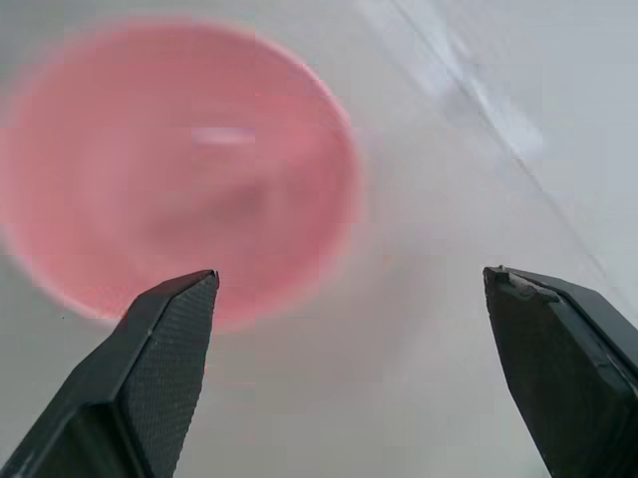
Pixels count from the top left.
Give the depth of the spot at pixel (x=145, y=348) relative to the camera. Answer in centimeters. 6.3 cm
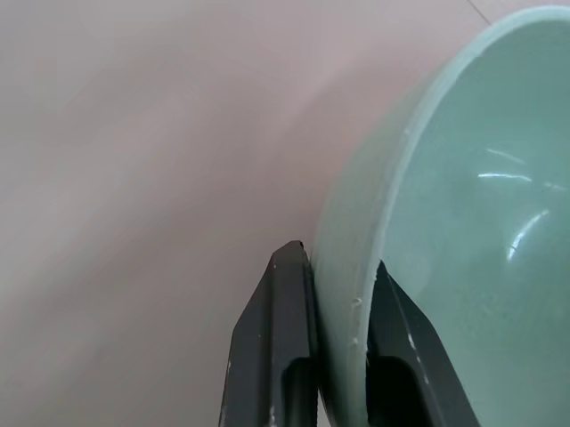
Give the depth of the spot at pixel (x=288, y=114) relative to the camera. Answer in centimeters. 13.9 cm
